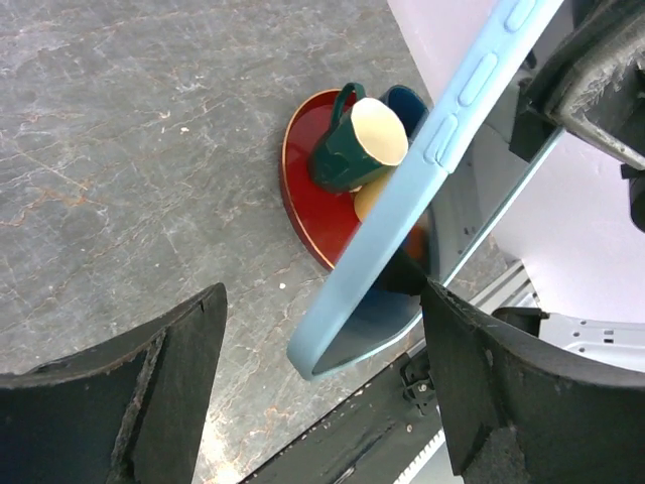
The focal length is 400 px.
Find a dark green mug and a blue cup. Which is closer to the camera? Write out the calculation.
Dark green mug: at (348, 151), depth ≈ 43.6 cm
Blue cup: at (411, 101), depth ≈ 55.3 cm
Depths: 43.6 < 55.3
Closer: dark green mug
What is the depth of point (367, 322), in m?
0.128
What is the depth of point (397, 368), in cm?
51.3
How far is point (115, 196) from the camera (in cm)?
37.2
